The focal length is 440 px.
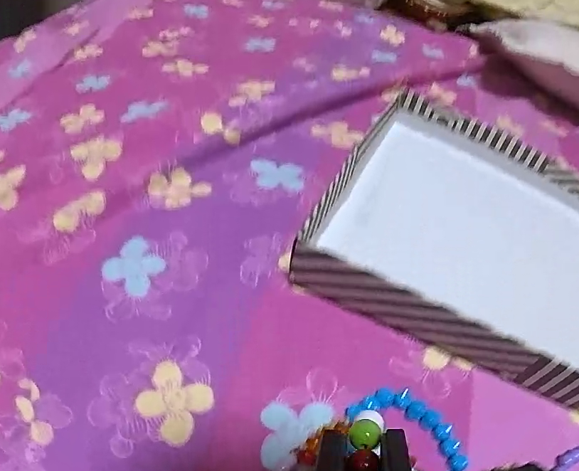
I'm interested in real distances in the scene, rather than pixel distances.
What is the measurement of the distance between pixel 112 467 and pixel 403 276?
20.2 cm

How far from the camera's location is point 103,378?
0.665 ft

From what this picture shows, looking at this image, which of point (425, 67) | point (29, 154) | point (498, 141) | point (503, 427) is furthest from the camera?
point (425, 67)

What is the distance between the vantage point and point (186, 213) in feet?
0.939

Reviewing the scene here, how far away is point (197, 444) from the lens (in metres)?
0.186

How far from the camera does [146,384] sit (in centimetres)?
20.3

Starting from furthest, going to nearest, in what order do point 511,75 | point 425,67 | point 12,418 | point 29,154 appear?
point 511,75
point 425,67
point 29,154
point 12,418

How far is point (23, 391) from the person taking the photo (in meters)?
0.190

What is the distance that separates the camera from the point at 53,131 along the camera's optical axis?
34.4cm

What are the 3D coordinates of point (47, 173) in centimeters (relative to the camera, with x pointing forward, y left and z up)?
(28.8, 17.9, 5.4)

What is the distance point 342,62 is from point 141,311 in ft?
1.261

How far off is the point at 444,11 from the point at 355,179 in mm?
684

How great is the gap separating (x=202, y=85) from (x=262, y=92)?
2.93 inches

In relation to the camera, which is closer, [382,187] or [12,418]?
[12,418]

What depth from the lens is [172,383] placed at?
20.6 cm

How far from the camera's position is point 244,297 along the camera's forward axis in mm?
247

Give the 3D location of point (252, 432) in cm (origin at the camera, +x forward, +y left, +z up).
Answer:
(19.3, 2.0, -9.2)

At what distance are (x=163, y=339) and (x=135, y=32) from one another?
17.32 inches

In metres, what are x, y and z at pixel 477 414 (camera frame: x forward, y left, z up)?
(0.211, -0.103, -0.097)

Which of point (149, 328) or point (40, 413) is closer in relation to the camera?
point (40, 413)

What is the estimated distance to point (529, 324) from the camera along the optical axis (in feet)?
0.848

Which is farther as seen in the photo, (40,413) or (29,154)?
(29,154)

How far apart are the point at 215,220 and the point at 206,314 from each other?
0.233ft
